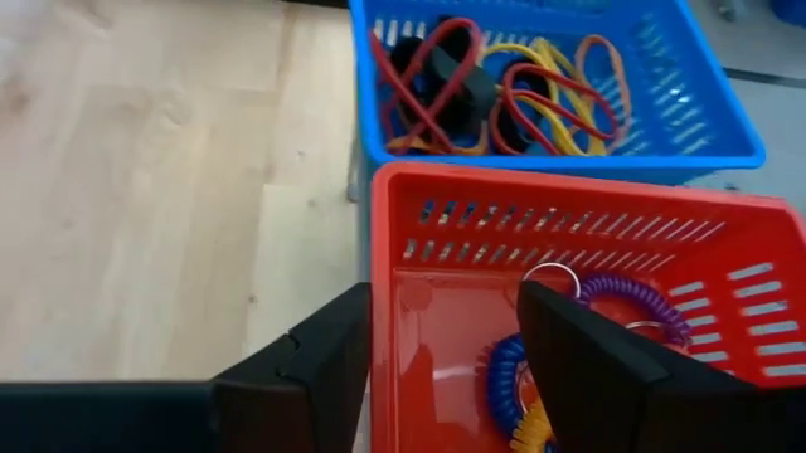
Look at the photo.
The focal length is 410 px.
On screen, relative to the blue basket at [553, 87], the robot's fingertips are lower.
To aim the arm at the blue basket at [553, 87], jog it 6 cm right and 5 cm up.
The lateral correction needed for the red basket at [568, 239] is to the right.
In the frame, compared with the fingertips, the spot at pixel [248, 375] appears lower.
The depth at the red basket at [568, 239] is 15 cm.
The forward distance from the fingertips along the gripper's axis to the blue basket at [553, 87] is 11 cm.
